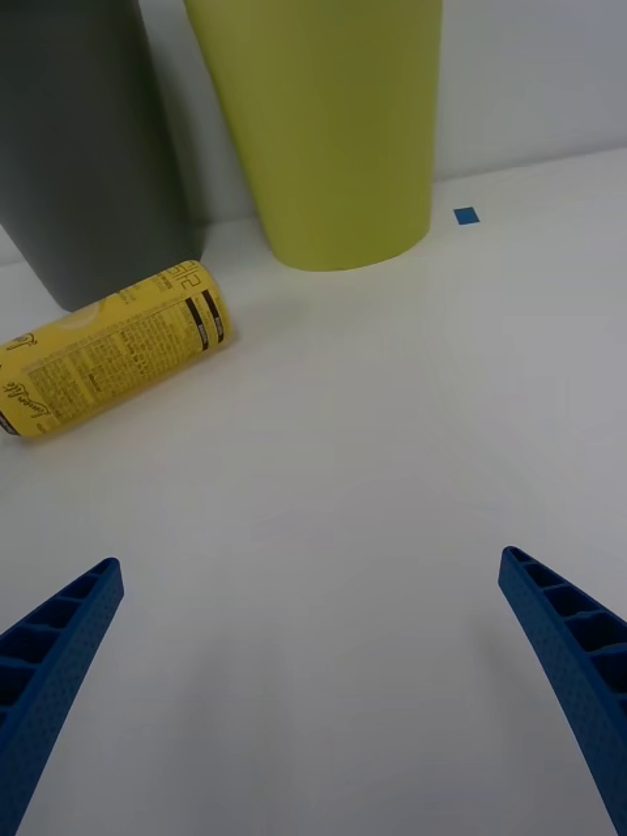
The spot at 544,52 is 4.0 inches above the work surface.
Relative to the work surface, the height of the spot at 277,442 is 0.0 inches.
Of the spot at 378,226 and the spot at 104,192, the spot at 378,226 is lower.
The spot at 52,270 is 1.9 inches above the work surface.
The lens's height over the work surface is 8.2 inches.
